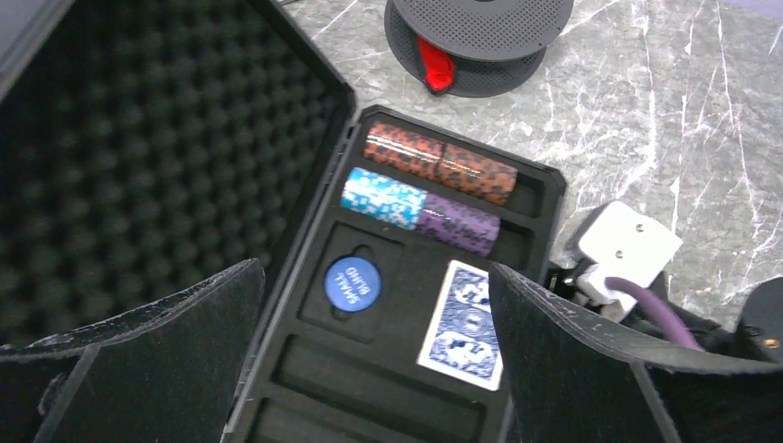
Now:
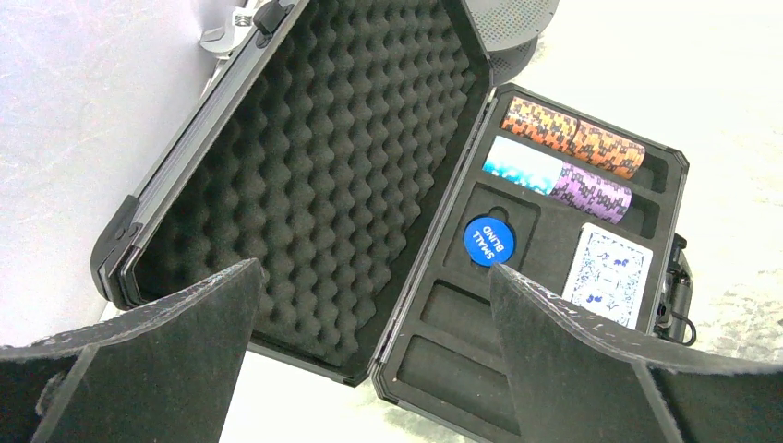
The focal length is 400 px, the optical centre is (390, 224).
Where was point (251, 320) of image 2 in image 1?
on the gripper
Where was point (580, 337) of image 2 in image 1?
on the gripper
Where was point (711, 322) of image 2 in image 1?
hidden
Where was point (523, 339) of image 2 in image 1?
on the gripper
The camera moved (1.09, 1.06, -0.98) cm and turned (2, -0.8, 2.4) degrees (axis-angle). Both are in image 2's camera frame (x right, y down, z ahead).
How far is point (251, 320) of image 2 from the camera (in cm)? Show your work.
Match in image 1: it moves with the camera, so can't triangulate
Depth by eye ≈ 14.1 cm
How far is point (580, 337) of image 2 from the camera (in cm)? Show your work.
Match in image 1: it moves with the camera, so can't triangulate
Depth by eye ≈ 8.0 cm
